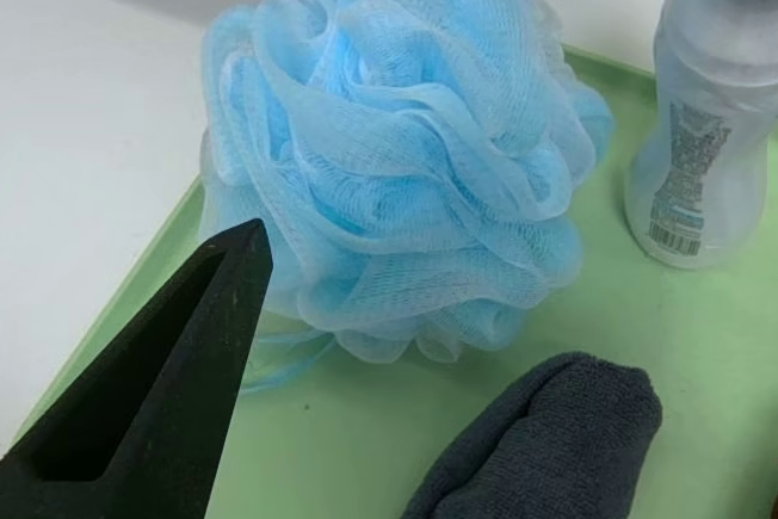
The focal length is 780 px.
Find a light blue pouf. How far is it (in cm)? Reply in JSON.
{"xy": [406, 144], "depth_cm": 20.7}
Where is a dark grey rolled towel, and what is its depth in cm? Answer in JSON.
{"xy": [513, 516], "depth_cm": 21.9}
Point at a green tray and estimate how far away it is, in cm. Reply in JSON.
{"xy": [775, 346], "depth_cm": 28.8}
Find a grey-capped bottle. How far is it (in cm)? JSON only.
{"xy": [739, 61], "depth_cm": 18.2}
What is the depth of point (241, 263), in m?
0.115
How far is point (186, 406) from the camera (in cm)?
9.4
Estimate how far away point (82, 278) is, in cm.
32.0
